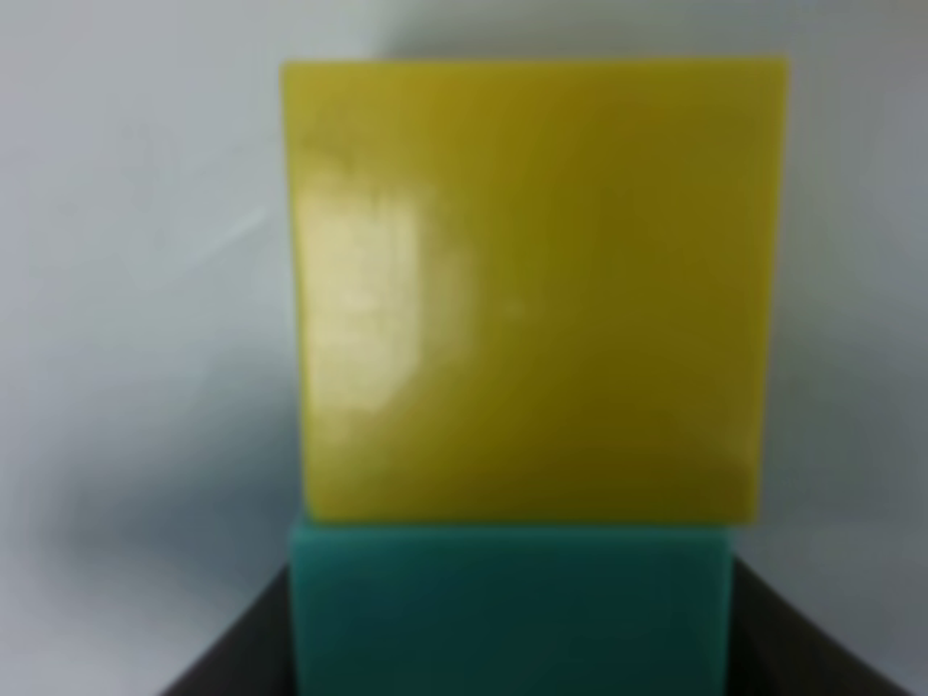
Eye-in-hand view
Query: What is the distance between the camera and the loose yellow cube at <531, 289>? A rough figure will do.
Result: 9 centimetres from the camera.
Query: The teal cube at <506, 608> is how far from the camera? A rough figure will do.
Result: I'd estimate 9 centimetres.
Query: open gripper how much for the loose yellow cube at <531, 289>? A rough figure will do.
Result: Around 5 centimetres across.
